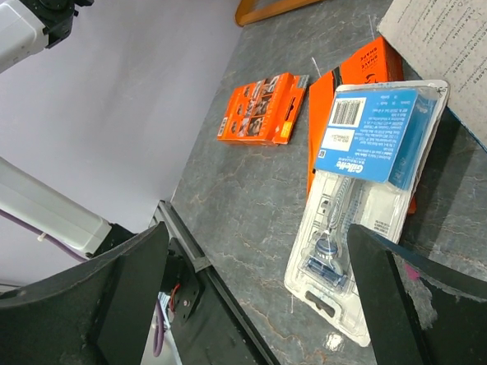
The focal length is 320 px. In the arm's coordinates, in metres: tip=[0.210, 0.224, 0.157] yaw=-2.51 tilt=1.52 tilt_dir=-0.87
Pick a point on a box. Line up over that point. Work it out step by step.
Box: pixel (461, 38)
Spot straight below the gripper: (424, 289)
Error right in the picture ≈ 0.098 m
Error up in the picture ≈ 0.133 m
Picture right, in the arm's axes = (cos(yaw), sin(yaw)) = (cos(-2.51), sin(-2.51)) = (-0.807, -0.590)
Picture up, in the arm's axes = (-sin(yaw), cos(yaw)) = (0.590, -0.807)
Move = error right · picture right + error up · picture up = 0.098 · (-0.807, -0.590) + 0.133 · (0.590, -0.807) = (-0.001, -0.165) m
New position = tip + move = (0.210, 0.224) + (-0.001, -0.165) = (0.209, 0.059) m
Length of the move = √((-0.001)² + (-0.165)²) = 0.165 m
Lined up to begin with (within 0.02 m)? 0.165 ≥ 0.02, so no
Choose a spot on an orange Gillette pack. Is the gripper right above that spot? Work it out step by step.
Orange Gillette pack: pixel (262, 112)
Spot straight below the gripper: (424, 289)
Error right in the picture ≈ -0.137 m
Error up in the picture ≈ 0.282 m
Picture right, in the arm's axes = (cos(yaw), sin(yaw)) = (cos(-2.51), sin(-2.51)) = (-0.807, -0.590)
Picture up, in the arm's axes = (-sin(yaw), cos(yaw)) = (0.590, -0.807)
Move = error right · picture right + error up · picture up = -0.137 · (-0.807, -0.590) + 0.282 · (0.590, -0.807) = (0.277, -0.147) m
New position = tip + move = (0.210, 0.224) + (0.277, -0.147) = (0.487, 0.077) m
Length of the move = √(0.277² + (-0.147)²) = 0.314 m
Lined up (within 0.02 m)? 0.314 ≥ 0.02, so no
